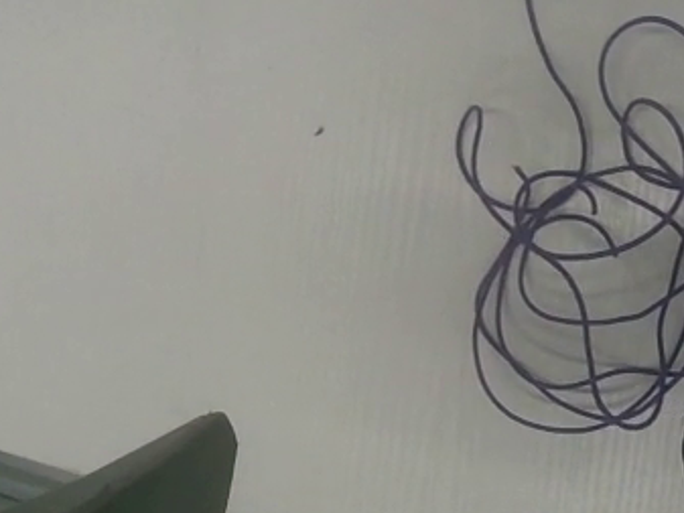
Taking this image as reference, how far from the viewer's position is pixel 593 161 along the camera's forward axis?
0.267 m

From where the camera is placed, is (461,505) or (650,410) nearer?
(650,410)

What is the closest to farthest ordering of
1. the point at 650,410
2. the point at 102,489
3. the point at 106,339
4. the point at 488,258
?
the point at 102,489 → the point at 650,410 → the point at 488,258 → the point at 106,339

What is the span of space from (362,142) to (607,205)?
97mm

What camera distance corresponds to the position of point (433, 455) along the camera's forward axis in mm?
303

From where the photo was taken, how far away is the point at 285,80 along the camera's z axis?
0.323m

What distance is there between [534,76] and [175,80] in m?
0.153

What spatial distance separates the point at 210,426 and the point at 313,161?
0.190 m

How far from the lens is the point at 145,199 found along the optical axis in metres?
0.361

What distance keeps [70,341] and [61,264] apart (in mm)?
36

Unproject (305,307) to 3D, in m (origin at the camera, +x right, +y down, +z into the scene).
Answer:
(-0.014, 0.021, 0.326)

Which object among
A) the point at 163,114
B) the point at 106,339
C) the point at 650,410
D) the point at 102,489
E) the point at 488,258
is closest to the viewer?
the point at 102,489

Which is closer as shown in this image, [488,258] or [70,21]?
[488,258]

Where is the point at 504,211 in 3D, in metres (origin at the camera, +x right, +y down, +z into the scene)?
(0.059, -0.016, 0.283)

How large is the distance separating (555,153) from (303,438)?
156 millimetres

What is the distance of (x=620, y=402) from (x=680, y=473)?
3.3 centimetres

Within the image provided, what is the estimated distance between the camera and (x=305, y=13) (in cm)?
31.7

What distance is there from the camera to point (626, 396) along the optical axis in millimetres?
265

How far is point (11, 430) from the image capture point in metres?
0.414

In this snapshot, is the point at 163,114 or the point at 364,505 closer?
the point at 364,505

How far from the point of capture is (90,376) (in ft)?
1.262

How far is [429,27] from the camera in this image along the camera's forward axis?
293 millimetres

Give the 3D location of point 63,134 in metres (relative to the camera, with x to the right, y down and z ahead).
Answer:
(-0.121, -0.053, 0.380)
